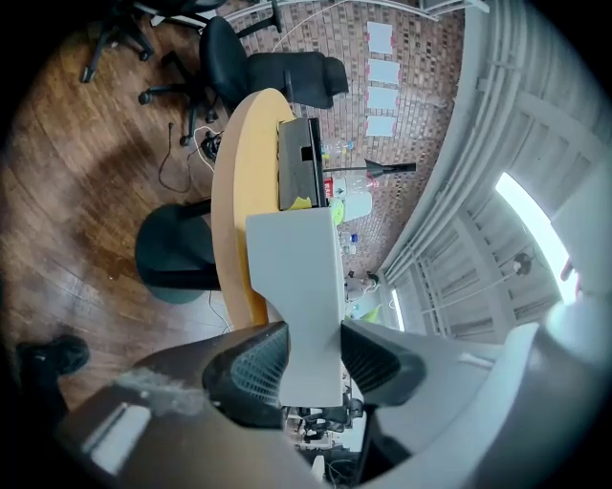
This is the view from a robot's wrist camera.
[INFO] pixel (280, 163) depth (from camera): 8.3 in
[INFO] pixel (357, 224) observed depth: 88.4 in
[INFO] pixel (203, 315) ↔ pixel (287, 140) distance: 44.0 in
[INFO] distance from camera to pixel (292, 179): 8.1 in
